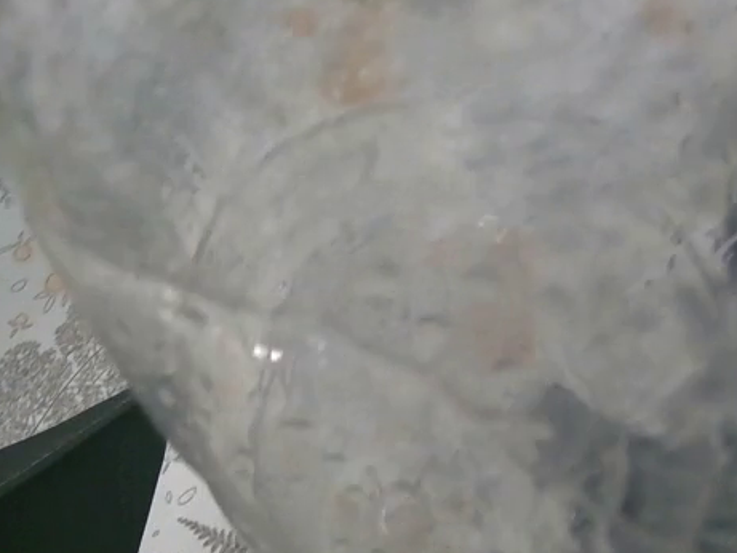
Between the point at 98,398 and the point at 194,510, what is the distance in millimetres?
69

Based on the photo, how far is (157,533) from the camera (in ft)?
0.867

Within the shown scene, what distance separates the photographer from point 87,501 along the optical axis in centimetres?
10.4

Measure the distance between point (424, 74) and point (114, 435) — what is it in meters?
0.233

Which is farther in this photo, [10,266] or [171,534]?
[10,266]

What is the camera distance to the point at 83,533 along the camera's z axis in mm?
102

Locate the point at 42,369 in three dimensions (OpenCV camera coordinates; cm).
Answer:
(-15.4, 4.4, 28.8)

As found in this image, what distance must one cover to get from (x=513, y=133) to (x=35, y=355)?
0.246 metres

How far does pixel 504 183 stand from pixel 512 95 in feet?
0.143

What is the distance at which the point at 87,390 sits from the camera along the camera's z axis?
0.286 metres

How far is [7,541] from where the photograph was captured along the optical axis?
8.0cm

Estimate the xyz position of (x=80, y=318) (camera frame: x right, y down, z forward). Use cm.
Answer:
(-14.0, 2.1, 30.0)

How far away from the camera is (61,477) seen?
9.6 cm

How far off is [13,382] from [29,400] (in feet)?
0.039

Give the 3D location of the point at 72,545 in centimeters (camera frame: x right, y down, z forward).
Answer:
(-4.8, 4.4, 9.8)

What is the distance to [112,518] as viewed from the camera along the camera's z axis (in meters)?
0.114

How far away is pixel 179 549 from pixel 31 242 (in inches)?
6.67

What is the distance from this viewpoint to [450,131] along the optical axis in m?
0.291

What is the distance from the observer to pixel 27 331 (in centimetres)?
29.5
